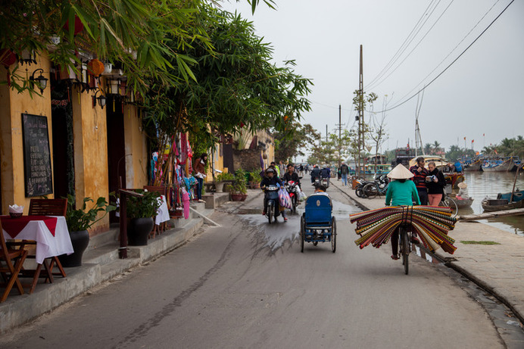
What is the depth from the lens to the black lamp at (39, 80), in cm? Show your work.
Edge pixels: (42, 69), (31, 86)
Actual span across the view ≈ 33.1 cm
Span in the image = √((42 - 31)² + (86 - 69)²) = 20 px
Focal length ≈ 490 px
Distance = focal length · actual span / span in the image = 490 · 33.1 / 20 = 811.0 cm
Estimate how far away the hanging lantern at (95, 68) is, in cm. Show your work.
Edge pixels: (95, 58), (95, 77)
Actual span across the view ≈ 31.9 cm
Span in the image = 77 - 58 = 19 px
Distance = focal length · actual span / span in the image = 490 · 31.9 / 19 = 822.7 cm
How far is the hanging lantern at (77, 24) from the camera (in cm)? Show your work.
Edge pixels: (64, 29), (80, 19)
Actual span across the view ≈ 19.8 cm
Span in the image = √((80 - 64)² + (29 - 19)²) = 19 px
Distance = focal length · actual span / span in the image = 490 · 19.8 / 19 = 510.6 cm
